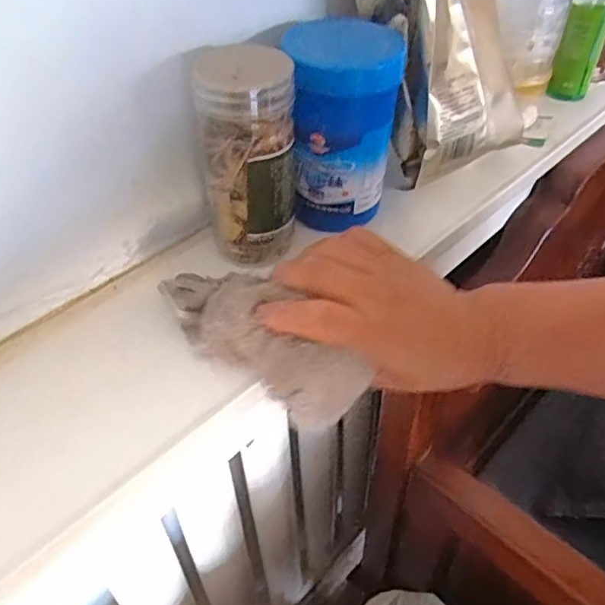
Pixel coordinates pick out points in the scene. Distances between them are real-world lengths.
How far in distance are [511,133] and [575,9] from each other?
0.170m

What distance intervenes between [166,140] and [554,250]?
61.9 cm

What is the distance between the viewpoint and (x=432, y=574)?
67.8cm

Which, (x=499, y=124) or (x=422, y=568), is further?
(x=422, y=568)

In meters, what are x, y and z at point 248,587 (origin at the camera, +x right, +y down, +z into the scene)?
(-0.068, 0.355, 0.735)

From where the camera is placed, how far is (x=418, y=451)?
546 millimetres

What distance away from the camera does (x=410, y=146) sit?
43.7 cm

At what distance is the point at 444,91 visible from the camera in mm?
403

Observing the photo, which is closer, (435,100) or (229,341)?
(229,341)

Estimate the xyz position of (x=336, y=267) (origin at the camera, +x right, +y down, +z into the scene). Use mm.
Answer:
(20, -20, 339)

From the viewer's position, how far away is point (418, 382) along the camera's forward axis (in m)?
0.358

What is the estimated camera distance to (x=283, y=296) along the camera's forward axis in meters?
0.344

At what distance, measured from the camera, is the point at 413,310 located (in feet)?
1.134

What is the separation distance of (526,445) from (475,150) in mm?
485

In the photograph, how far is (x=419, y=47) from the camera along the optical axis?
38.7 centimetres

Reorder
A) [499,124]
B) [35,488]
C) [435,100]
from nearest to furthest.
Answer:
[35,488]
[435,100]
[499,124]

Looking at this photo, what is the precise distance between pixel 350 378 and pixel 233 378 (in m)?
0.067

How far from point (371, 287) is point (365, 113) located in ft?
0.368

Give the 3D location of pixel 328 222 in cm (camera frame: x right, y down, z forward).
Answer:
(1.9, -5.8, 42.5)

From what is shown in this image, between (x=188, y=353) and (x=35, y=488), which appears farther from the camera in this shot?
(x=188, y=353)

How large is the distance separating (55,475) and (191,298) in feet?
0.392

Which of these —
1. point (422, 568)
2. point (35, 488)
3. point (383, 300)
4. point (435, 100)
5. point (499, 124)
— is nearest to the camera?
point (35, 488)

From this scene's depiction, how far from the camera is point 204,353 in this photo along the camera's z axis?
0.343 metres
